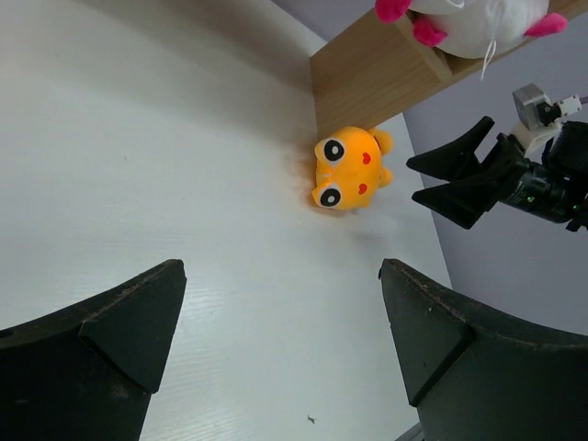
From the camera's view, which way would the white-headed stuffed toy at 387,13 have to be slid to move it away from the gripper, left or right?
right
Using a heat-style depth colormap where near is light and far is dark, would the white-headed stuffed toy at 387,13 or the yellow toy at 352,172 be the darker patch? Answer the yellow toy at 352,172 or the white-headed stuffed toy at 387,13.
the yellow toy
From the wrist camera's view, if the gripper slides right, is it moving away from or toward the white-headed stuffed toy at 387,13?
toward
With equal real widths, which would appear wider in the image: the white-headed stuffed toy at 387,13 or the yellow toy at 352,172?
the white-headed stuffed toy
